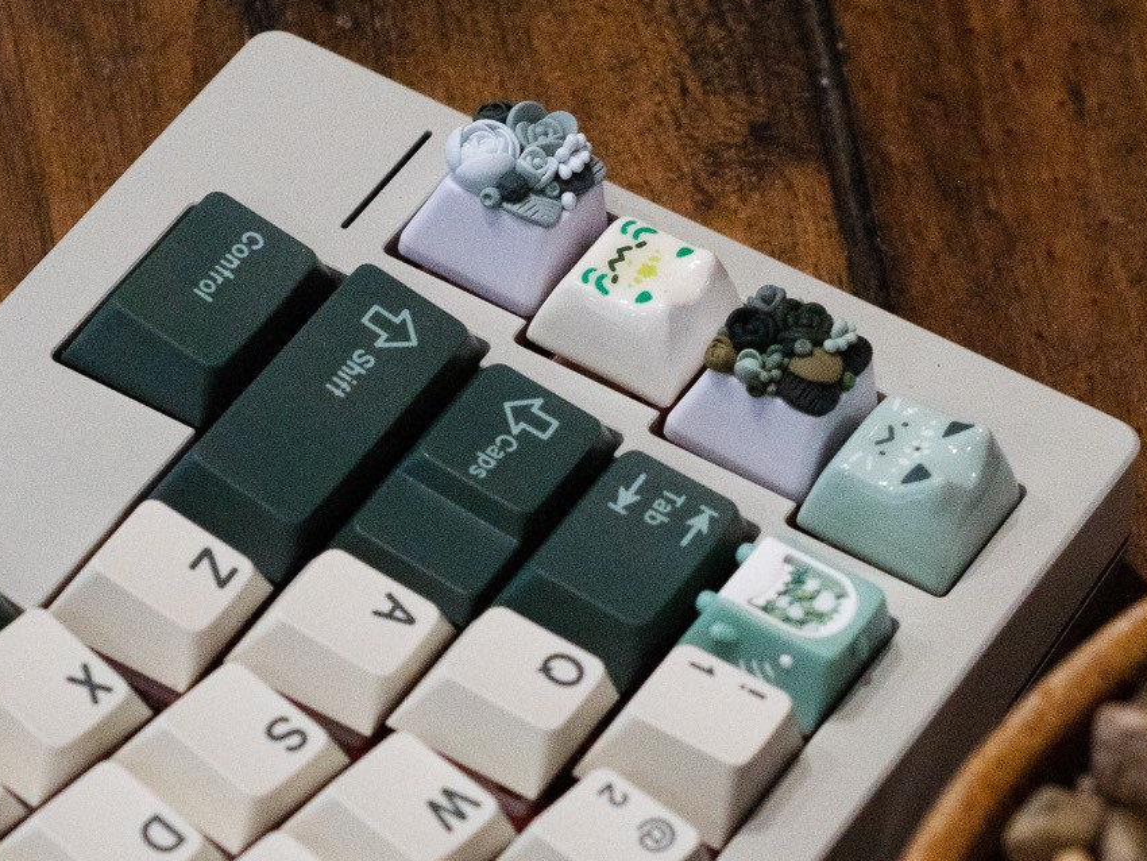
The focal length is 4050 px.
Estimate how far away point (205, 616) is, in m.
0.451
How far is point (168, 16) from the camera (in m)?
0.541
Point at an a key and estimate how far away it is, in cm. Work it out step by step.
Pixel: (323, 420)
Endpoints: (215, 533), (433, 301)
Size in the image = √((433 - 215)² + (533 - 301)²) = 318 px
Real size ≈ 3.6 cm
Depth = focal length · real size / size in the image = 4050 · 3.6 / 318 = 45.8 cm
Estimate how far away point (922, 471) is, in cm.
45.9
